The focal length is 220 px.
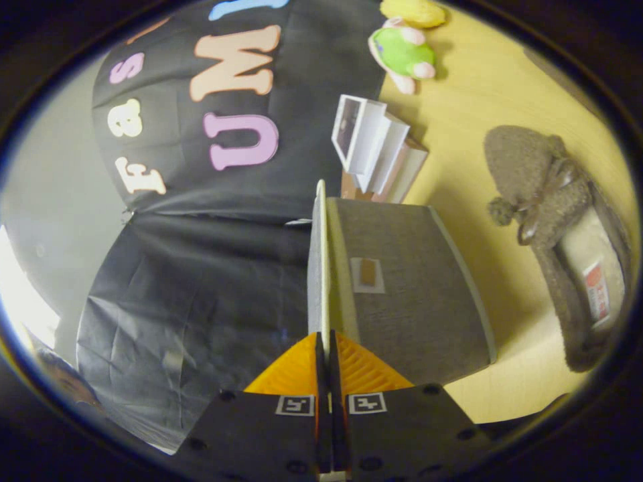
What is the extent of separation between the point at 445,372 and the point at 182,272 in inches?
40.60

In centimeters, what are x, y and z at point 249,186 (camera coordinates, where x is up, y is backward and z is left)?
(31.4, -102.6, 35.8)

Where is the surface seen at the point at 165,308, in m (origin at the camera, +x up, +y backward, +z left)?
(-0.312, -0.705, 0.655)

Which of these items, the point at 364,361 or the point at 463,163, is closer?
the point at 364,361

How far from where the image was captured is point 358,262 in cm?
19.9

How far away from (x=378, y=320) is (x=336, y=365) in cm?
7.7

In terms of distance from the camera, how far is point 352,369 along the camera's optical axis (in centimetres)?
9.1

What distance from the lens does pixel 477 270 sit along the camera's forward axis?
236mm

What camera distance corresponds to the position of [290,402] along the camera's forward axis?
59 mm

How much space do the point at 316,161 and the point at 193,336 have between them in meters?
0.967

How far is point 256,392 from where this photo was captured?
0.069 meters

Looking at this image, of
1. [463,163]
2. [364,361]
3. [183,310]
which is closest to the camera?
[364,361]

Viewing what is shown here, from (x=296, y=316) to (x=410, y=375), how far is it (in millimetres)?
715

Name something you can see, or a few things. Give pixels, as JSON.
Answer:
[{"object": "small label window", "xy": [368, 275]}, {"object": "yellow plush toy", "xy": [414, 12]}, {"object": "light wooden table", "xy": [494, 80]}]

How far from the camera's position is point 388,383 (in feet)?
0.250

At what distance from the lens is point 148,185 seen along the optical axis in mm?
932

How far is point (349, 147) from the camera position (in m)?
0.416

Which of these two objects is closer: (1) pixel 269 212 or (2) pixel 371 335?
(2) pixel 371 335
